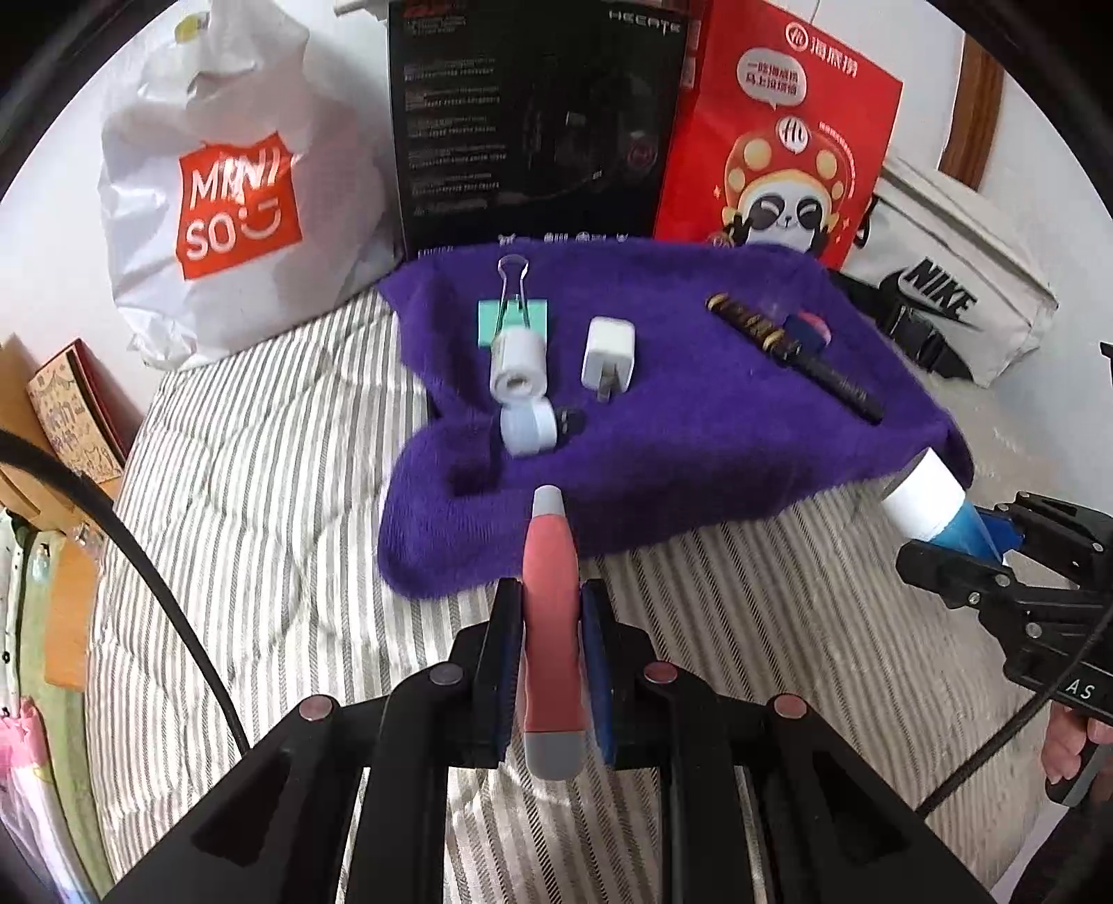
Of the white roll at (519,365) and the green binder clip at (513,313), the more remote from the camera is the green binder clip.
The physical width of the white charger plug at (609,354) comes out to 0.027 m.
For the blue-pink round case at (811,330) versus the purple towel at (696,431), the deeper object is the blue-pink round case.
